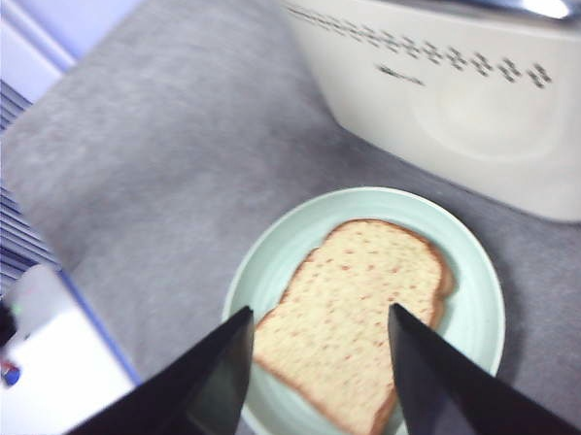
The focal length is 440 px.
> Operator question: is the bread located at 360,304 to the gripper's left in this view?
No
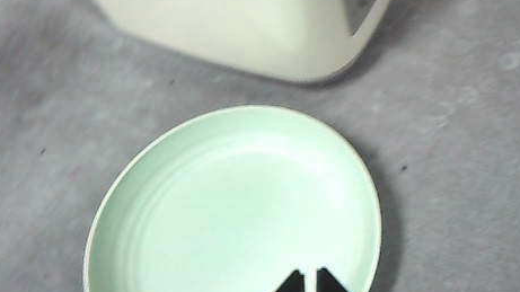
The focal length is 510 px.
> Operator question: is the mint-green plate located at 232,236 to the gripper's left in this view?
Yes
